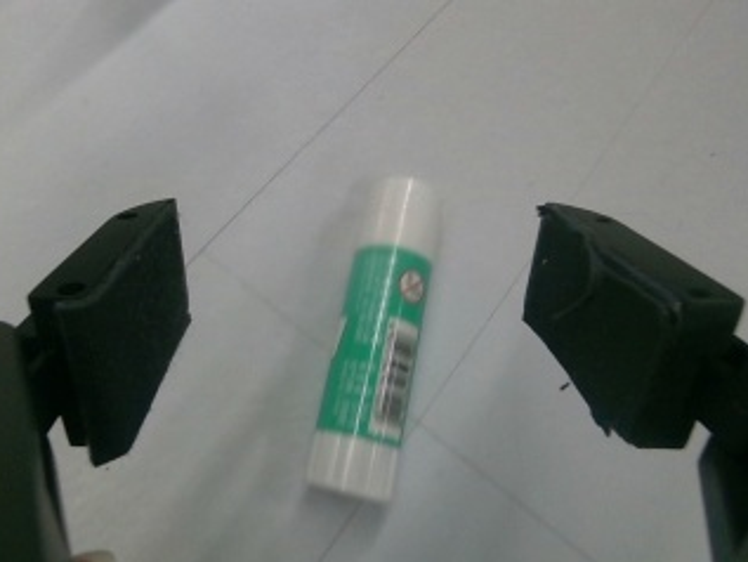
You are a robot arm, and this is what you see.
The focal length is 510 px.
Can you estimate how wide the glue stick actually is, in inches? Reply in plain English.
It measures about 0.9 inches.
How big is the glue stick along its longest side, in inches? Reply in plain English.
It measures roughly 3.7 inches.
